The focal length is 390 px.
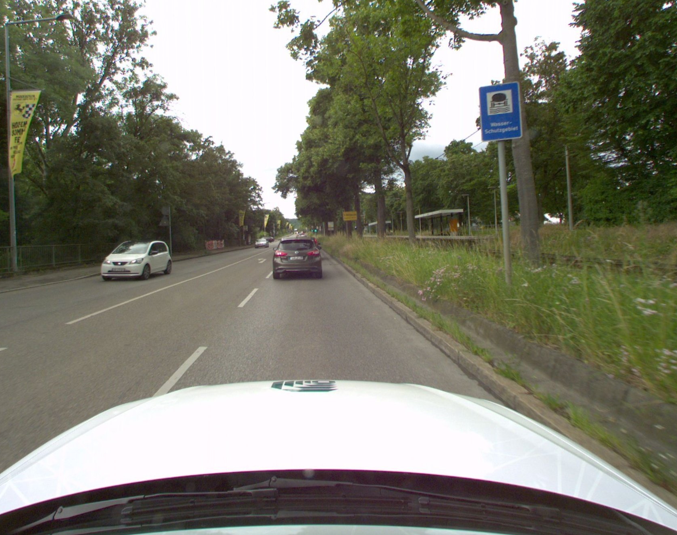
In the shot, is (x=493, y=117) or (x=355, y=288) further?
(x=355, y=288)

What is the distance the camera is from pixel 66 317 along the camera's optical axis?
7086 millimetres

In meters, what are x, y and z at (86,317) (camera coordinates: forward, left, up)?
(7.07, 4.81, -0.94)

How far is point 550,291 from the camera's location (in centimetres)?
462

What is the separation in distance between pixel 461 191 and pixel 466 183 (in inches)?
215

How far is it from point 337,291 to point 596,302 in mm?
7225

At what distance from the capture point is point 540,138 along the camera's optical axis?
33.1 m

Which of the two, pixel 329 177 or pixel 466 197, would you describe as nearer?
pixel 329 177

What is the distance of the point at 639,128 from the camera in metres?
18.2

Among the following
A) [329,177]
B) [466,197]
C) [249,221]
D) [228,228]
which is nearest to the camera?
[329,177]

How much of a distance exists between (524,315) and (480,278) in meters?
1.85

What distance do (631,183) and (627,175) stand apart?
62 cm

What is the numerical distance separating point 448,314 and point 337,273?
31.8 ft

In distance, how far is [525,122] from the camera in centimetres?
754

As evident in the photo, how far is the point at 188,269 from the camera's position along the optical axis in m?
18.9

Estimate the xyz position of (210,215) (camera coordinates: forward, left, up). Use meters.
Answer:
(37.93, 13.01, 5.18)

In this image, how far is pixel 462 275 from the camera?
711 cm

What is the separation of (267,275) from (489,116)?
35.1ft

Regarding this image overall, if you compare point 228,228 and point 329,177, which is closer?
point 329,177

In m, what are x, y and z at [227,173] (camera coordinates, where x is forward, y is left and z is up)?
(52.08, 15.57, 12.93)

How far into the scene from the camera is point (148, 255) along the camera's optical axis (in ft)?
47.9

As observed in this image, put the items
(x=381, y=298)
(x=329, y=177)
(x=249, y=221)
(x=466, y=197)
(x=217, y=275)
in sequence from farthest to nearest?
(x=249, y=221), (x=466, y=197), (x=329, y=177), (x=217, y=275), (x=381, y=298)

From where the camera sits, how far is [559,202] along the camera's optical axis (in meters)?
33.3
